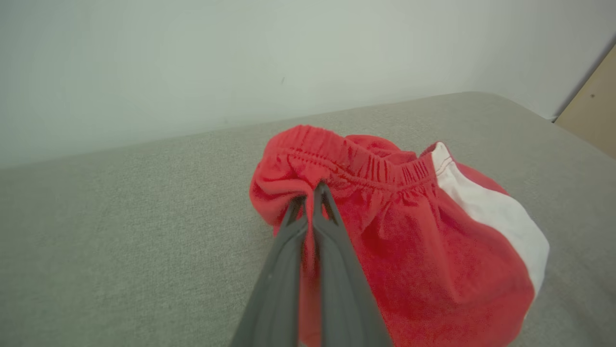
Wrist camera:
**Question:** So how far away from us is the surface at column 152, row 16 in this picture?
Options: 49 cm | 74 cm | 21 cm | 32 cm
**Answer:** 32 cm

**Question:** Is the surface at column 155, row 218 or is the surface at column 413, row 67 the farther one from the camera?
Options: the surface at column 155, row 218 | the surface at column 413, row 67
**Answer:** the surface at column 413, row 67

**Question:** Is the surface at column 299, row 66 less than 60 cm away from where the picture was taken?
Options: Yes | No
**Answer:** Yes

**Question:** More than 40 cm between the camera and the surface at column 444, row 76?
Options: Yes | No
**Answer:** Yes

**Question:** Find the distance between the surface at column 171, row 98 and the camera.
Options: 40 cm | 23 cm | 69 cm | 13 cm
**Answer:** 40 cm

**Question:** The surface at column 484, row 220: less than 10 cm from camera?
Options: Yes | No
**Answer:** No

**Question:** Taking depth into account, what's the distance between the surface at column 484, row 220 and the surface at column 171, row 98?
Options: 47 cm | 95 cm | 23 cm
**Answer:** 47 cm

